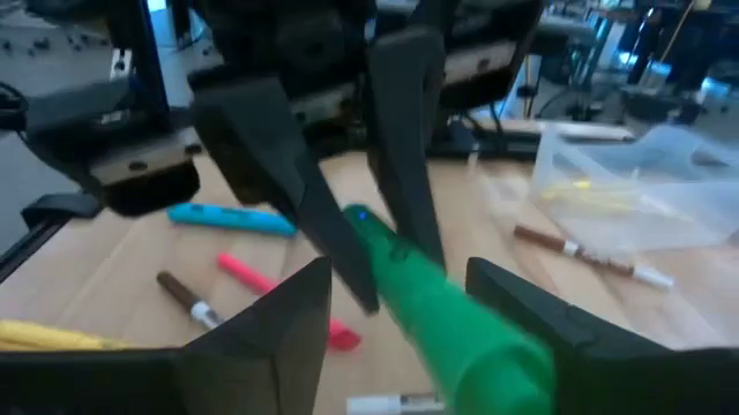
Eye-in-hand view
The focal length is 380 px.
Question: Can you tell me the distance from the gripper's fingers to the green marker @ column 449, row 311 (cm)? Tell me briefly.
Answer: About 3.2 cm from the green marker @ column 449, row 311.

